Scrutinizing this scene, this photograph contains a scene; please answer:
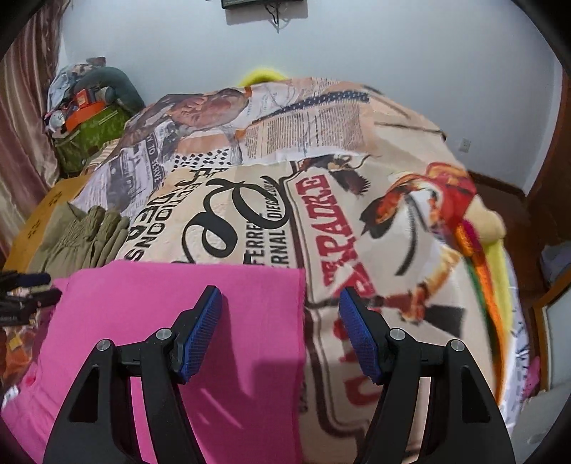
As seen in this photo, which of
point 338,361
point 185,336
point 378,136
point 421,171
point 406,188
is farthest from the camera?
point 378,136

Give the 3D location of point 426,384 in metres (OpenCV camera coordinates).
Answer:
(0.091, 0.091, 0.090)

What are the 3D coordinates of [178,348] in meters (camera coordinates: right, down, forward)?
(-0.037, 0.041, 0.068)

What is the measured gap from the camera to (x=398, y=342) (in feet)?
0.22

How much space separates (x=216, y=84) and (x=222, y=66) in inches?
4.57

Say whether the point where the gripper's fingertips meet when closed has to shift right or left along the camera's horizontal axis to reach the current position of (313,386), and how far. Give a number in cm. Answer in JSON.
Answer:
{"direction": "right", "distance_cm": 2.1}

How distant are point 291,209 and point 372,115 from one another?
0.20 m

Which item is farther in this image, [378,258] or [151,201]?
[151,201]

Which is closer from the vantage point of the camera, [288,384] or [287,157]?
[288,384]

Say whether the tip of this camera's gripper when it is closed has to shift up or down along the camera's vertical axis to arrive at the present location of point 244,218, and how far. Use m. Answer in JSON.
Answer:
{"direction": "up", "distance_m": 0.052}

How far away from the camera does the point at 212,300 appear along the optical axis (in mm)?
104

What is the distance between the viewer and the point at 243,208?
19.5 centimetres

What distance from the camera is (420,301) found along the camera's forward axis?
115 millimetres

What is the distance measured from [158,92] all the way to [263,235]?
149.1 centimetres

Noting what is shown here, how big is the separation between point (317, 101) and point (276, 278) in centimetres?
30.5

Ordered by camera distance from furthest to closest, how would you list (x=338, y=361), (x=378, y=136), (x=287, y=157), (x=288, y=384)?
(x=287, y=157)
(x=378, y=136)
(x=338, y=361)
(x=288, y=384)

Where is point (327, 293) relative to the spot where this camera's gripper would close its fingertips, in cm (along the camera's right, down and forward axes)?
(3.2, 0.2, 1.7)

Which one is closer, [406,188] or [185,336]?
[185,336]

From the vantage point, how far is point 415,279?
122mm

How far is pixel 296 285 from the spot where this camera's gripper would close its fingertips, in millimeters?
12

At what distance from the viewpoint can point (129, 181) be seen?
0.36 m

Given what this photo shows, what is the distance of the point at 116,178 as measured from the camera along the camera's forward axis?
359 millimetres

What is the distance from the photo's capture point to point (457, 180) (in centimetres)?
17.0

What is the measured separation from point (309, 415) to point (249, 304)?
88mm

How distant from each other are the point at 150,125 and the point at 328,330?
53.2 cm

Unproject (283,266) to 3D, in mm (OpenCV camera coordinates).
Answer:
(3, 21, 152)

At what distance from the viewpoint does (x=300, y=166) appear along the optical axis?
0.28m
